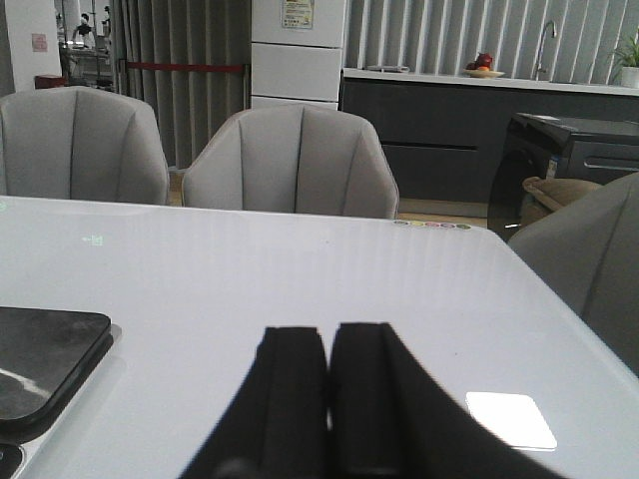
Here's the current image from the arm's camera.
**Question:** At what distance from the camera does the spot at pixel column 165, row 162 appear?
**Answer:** The spot at pixel column 165, row 162 appears at a camera distance of 108.7 cm.

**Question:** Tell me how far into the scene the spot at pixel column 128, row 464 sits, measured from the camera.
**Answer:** In camera coordinates, the spot at pixel column 128, row 464 has a depth of 33.9 cm.

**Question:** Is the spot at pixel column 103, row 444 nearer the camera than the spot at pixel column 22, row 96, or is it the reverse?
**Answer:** Of the spot at pixel column 103, row 444 and the spot at pixel column 22, row 96, the camera is closer to the spot at pixel column 103, row 444.

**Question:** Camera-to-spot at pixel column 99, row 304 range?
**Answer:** The spot at pixel column 99, row 304 appears at a camera distance of 54.1 cm.

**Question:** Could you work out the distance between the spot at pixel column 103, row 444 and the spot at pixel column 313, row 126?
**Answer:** The segment joining the spot at pixel column 103, row 444 and the spot at pixel column 313, row 126 has a length of 90.6 cm.

